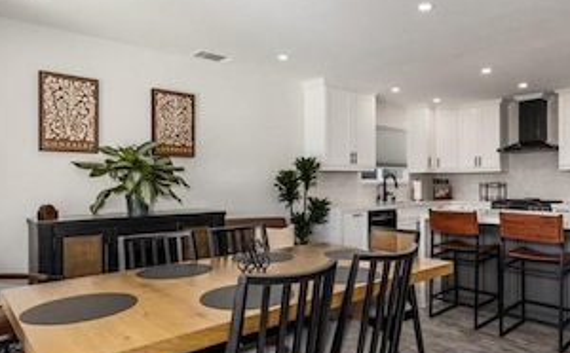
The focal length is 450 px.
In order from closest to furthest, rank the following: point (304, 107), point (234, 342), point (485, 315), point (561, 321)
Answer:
point (234, 342)
point (561, 321)
point (485, 315)
point (304, 107)

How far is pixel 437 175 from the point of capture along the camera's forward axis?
24.1ft

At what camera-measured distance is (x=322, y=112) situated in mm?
5396

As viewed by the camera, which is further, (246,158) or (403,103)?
(403,103)

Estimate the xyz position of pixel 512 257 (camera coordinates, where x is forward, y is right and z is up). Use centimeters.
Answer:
(330, 179, -64)

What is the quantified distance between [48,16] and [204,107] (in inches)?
60.4

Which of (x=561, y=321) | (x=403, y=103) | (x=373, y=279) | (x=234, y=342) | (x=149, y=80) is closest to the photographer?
(x=234, y=342)

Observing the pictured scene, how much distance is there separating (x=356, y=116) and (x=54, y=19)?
133 inches

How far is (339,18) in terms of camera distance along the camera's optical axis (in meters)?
3.45

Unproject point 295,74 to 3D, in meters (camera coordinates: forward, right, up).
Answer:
(5.31, 0.16, 1.14)

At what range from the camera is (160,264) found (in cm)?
292

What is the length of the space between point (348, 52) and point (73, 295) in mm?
3208

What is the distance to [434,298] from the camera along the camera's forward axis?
422 centimetres

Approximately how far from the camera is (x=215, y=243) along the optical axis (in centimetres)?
317

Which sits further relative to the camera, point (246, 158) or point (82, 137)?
point (246, 158)

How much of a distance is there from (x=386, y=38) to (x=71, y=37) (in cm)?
264

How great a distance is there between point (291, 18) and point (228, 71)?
1584mm

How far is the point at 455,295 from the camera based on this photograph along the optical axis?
416cm

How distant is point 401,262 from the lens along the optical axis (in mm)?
1944

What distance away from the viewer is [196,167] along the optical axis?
467 centimetres

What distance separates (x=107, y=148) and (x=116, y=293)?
7.10 feet

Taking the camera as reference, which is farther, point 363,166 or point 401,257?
point 363,166

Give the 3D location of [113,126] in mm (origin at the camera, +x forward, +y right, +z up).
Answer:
(4204, -1485, 419)
